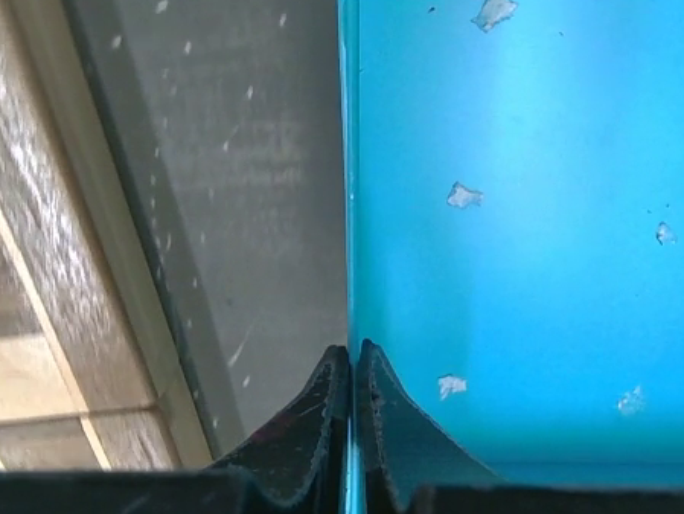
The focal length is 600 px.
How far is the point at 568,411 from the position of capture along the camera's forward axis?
196 millimetres

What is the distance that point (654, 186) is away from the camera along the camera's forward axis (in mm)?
163

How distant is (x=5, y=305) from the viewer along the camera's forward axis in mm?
167

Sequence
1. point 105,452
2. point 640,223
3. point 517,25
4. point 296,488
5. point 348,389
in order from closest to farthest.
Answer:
point 296,488 → point 348,389 → point 517,25 → point 640,223 → point 105,452

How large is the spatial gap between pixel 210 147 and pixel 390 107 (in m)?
0.052

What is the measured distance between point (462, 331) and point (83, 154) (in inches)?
4.70

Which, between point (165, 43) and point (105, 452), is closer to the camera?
point (165, 43)

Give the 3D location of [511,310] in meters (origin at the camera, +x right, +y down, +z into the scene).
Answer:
(0.052, 0.016, 0.182)

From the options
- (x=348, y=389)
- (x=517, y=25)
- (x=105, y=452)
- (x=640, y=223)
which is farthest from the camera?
(x=105, y=452)

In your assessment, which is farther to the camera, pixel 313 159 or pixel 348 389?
pixel 313 159

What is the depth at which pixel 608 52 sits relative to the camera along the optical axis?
149 millimetres

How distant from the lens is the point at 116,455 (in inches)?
7.42

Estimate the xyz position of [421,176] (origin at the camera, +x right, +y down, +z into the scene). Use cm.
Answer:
(2.2, -2.2, 16.5)

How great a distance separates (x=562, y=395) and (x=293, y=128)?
0.122 metres

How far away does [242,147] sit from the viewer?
170 mm

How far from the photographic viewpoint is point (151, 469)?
19.7 centimetres

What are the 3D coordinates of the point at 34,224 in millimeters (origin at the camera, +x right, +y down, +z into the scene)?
(-79, -8, 156)

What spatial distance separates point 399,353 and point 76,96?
0.385 ft

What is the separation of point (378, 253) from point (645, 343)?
91mm

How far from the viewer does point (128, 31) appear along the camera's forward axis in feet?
0.520

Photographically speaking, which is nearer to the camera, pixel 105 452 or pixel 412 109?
pixel 412 109

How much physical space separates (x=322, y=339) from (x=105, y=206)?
7.7 cm

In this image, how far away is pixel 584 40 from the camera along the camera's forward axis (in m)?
0.148
